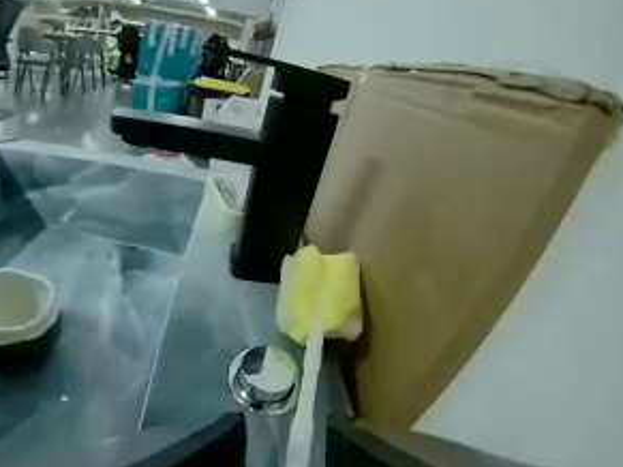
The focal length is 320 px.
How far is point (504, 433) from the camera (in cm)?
11.7
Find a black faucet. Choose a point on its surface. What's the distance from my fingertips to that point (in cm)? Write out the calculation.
Where the fingertips would meet: pixel (264, 408), depth ≈ 10.7 cm
Black faucet: pixel (290, 148), depth ≈ 22.2 cm
Forward = object depth - fingertip depth = 22.2 - 10.7 = 11.5 cm
Right of the fingertips ≈ 1.1 cm
Down from the fingertips ≈ -13.0 cm
Total distance = sqrt(forward^2 + right^2 + down^2) = sqrt(11.5^2 + 1.1^2 + (-13.0)^2) = 17.4 cm
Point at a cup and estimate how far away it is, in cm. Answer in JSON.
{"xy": [3, 315], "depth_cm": 25.9}
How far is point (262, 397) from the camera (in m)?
0.18
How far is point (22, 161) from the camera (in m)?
0.39
